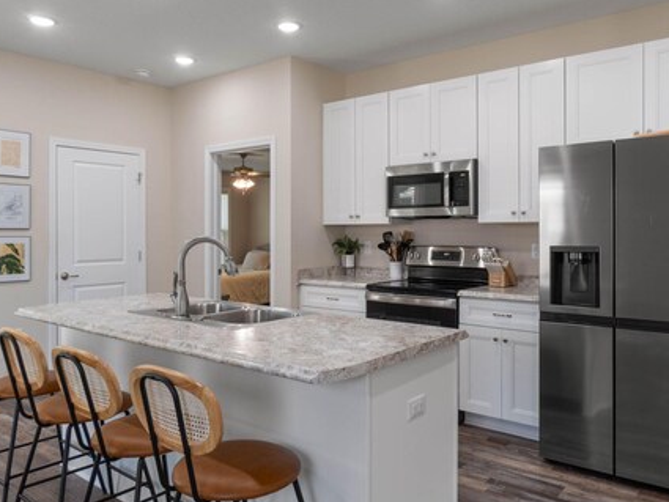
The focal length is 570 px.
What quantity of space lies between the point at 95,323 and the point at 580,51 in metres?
3.44

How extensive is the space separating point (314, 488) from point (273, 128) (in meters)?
3.31

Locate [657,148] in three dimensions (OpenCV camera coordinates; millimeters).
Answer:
(1592, -505, 2725)

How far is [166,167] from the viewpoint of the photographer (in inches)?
224

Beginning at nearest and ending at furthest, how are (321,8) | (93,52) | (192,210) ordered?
1. (321,8)
2. (93,52)
3. (192,210)

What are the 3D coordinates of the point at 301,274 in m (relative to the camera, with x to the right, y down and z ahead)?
(-0.27, 0.19, 4.71)

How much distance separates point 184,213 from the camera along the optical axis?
18.4 feet

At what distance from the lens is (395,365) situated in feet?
6.46

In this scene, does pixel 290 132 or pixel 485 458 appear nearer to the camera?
pixel 485 458

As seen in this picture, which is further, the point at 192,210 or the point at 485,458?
the point at 192,210

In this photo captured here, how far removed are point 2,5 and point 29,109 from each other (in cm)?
122

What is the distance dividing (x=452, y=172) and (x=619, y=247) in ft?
4.69

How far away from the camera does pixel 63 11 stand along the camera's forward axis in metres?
3.69

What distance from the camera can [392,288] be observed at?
4060 millimetres

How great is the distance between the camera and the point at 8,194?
15.0 feet

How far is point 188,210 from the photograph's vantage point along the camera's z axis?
18.2 ft

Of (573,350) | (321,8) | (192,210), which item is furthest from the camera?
(192,210)

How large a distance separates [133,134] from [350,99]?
7.15 ft

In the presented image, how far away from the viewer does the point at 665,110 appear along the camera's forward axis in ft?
10.2

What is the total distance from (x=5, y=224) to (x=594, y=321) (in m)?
4.32

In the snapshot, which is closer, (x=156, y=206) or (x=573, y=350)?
(x=573, y=350)

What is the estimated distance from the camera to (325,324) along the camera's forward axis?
2452mm

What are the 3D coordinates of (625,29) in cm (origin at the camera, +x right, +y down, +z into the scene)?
(191, -146, 360)
